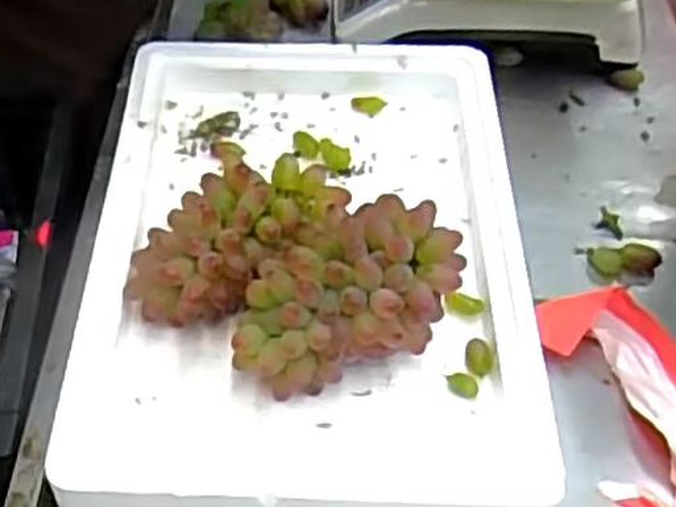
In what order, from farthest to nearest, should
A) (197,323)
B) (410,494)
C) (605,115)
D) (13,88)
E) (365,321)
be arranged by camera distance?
(605,115), (13,88), (197,323), (365,321), (410,494)

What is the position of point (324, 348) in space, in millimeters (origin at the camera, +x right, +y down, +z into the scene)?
(-8, 57, 521)

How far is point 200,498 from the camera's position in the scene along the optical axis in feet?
1.537

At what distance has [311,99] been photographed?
773mm

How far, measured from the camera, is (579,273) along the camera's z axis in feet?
2.260

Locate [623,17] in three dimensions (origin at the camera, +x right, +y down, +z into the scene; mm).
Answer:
(253, -207, 852)

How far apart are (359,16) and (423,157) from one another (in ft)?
0.620

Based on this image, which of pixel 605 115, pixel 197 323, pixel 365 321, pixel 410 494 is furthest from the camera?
pixel 605 115

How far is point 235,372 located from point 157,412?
0.055m

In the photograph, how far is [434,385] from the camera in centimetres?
56.8

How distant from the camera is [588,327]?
2.022 feet

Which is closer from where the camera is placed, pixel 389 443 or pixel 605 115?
pixel 389 443

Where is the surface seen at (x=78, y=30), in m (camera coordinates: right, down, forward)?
(-0.215, -0.181, 0.742)

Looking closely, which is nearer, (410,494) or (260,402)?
(410,494)

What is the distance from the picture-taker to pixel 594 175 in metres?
0.766

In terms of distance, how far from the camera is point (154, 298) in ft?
1.827

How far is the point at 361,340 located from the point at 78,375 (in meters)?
0.176

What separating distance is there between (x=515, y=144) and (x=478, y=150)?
0.051 meters

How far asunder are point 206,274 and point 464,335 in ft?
0.594

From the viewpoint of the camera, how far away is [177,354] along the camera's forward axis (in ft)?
1.880

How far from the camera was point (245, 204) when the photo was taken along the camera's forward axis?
56.8cm

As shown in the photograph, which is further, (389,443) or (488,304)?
(488,304)

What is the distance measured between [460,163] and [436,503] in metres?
0.326
